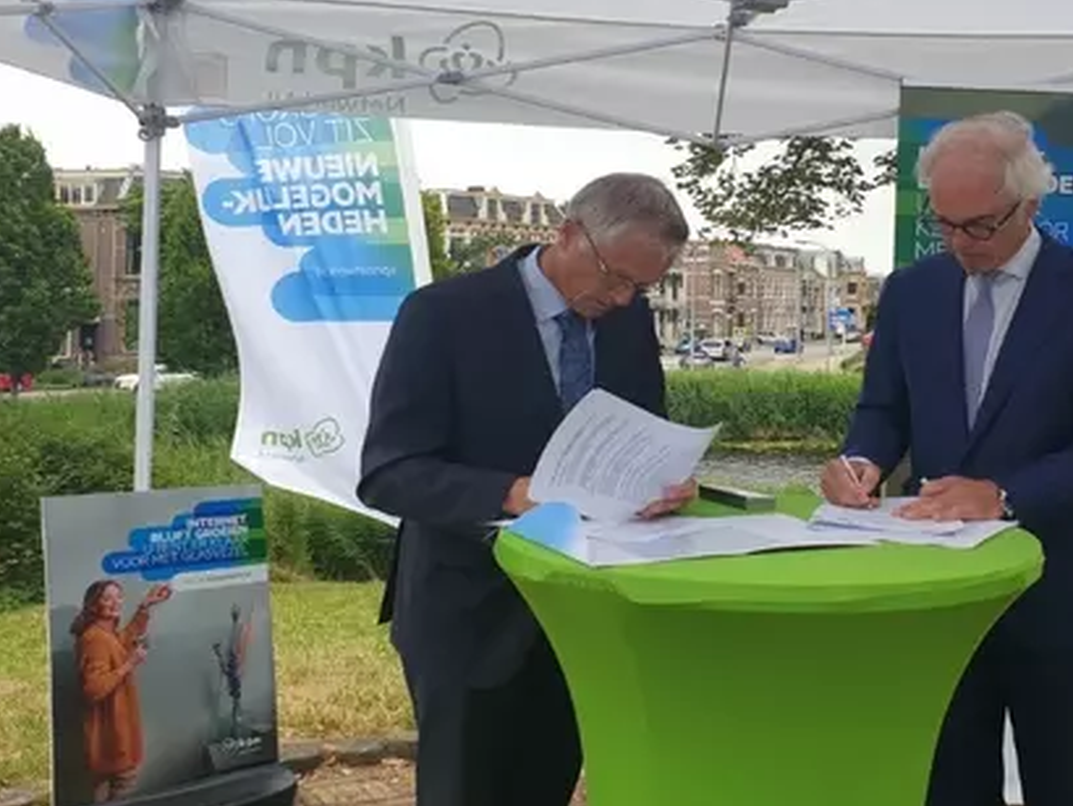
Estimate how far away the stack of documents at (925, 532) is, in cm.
193.5
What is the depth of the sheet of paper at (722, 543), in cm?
177.8
